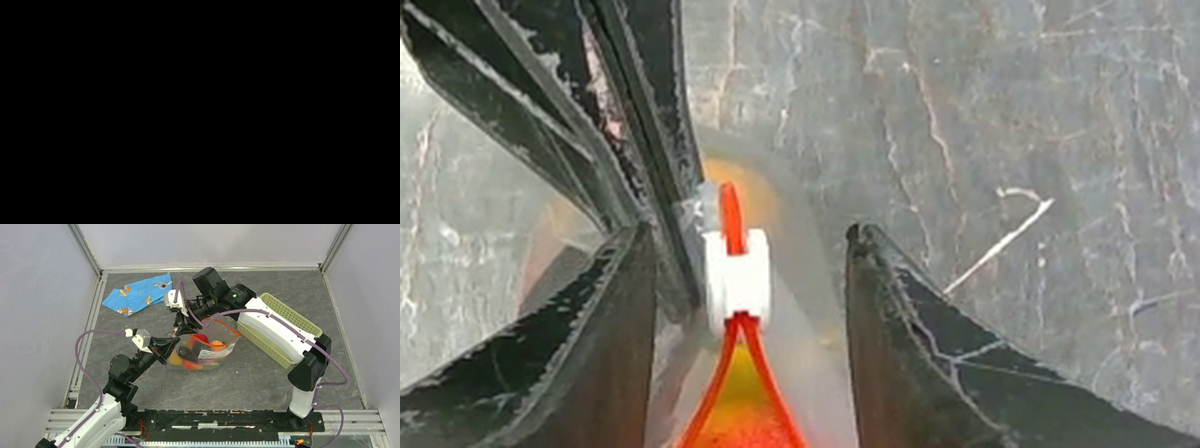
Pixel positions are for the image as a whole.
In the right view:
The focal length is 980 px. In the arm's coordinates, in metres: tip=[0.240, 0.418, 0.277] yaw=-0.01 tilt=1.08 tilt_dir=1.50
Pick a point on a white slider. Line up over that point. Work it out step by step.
White slider: pixel (732, 264)
Spot straight below the gripper: (749, 237)
Offset right in the picture ≈ -0.003 m
Offset up in the picture ≈ -0.004 m
Picture right, in the arm's axes = (cos(yaw), sin(yaw)) = (cos(-0.01), sin(-0.01)) = (1.000, -0.010)
Picture up, in the arm's axes = (-sin(yaw), cos(yaw)) = (0.010, 1.000)
Move = offset right × picture right + offset up × picture up = -0.003 × (1.000, -0.010) + (-0.004) × (0.010, 1.000) = (-0.003, -0.004) m
Goal = tip + move = (0.240, 0.418) + (-0.003, -0.004) = (0.237, 0.414) m
Length of the move = √((-0.003)² + (-0.004)²) = 0.005 m
Lined up before the move (within 0.02 m)? 0.005 < 0.02, so yes
